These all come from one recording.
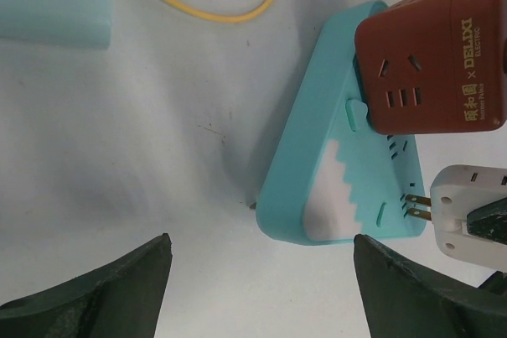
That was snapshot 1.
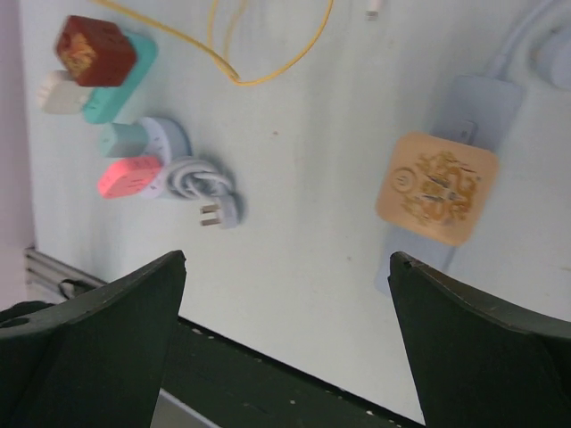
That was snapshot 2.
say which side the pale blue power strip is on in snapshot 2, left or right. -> left
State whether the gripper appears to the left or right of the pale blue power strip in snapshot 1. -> left
